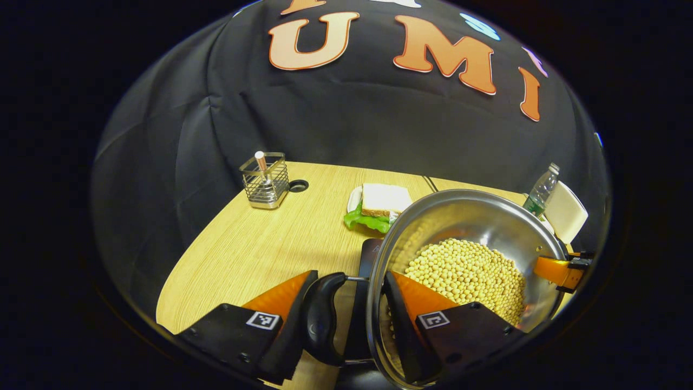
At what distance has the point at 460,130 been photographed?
40.5 cm

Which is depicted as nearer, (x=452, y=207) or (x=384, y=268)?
(x=384, y=268)

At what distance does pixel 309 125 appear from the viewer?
0.492 m

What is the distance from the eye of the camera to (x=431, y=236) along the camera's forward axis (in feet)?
0.625

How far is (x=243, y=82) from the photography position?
0.372 metres

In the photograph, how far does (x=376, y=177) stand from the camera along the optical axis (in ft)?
1.510

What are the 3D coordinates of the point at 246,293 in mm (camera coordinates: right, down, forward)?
(-134, 148, 164)

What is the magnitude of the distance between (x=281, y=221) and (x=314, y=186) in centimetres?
13.5

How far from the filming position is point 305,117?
0.472 metres

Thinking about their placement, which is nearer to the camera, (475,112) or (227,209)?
(227,209)

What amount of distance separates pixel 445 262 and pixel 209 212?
0.670 m

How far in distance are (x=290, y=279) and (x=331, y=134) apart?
19.08 inches

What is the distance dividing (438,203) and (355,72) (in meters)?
0.439

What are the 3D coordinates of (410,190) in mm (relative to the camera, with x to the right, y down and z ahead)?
(166, -17, 420)

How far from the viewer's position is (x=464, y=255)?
171 mm

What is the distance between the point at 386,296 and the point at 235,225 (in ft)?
0.951

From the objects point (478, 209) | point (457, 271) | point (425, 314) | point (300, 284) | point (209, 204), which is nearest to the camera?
point (425, 314)

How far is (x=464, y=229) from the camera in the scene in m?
0.196

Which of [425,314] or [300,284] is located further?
[300,284]

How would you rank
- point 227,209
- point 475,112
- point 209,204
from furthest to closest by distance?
point 209,204 > point 475,112 > point 227,209

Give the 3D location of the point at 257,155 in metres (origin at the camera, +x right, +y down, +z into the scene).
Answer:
(-0.130, -0.067, 0.221)

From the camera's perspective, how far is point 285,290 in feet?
0.330

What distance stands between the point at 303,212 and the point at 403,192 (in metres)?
0.210
